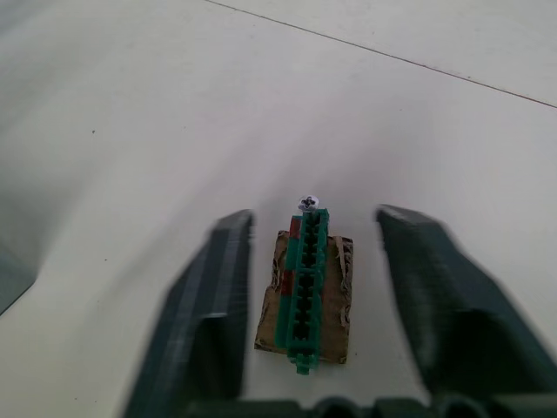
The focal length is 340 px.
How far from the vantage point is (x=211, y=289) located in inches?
2.56

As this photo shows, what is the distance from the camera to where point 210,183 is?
145 millimetres

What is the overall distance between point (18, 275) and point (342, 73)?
175 millimetres

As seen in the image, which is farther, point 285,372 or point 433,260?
point 285,372

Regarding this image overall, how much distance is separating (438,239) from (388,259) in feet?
0.070

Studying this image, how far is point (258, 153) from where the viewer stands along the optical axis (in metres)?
0.153

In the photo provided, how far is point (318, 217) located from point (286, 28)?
0.151 m

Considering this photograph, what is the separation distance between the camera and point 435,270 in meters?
0.067

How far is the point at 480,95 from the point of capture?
6.60 inches

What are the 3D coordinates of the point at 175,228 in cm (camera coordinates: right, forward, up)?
(-4.1, 13.5, -0.9)

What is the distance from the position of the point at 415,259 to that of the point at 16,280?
0.461 feet

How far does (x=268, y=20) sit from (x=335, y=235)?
0.158 meters

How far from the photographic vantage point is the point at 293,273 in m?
0.105

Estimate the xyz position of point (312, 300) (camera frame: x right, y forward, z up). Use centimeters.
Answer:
(1.0, 10.0, -2.7)

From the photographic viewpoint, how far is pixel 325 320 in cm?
10.5

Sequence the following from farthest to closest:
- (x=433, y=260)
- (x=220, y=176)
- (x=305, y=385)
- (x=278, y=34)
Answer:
(x=278, y=34)
(x=220, y=176)
(x=305, y=385)
(x=433, y=260)

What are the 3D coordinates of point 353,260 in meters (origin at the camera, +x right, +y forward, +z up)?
(0.027, 0.123, -0.019)

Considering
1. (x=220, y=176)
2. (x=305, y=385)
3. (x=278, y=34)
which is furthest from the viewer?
(x=278, y=34)

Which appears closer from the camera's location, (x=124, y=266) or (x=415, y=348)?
(x=415, y=348)

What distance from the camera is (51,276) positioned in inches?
5.00

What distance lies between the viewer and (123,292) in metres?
0.122

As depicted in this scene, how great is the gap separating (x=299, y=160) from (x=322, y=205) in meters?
0.026
